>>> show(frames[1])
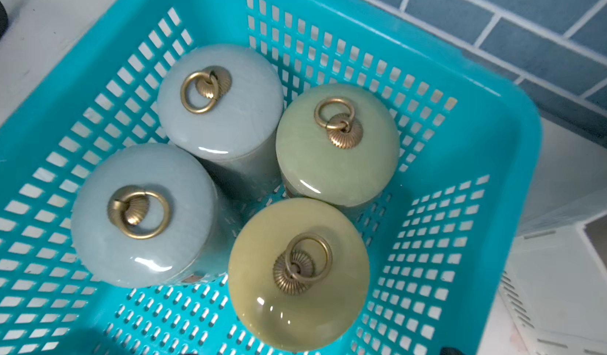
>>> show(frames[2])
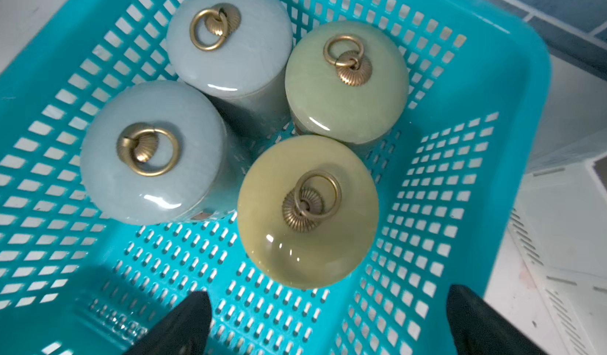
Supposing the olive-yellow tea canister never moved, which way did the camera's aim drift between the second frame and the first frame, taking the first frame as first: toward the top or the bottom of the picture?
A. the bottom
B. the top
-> A
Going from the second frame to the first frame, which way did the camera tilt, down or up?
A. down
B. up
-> B
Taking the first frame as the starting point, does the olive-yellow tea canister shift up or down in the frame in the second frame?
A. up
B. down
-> A
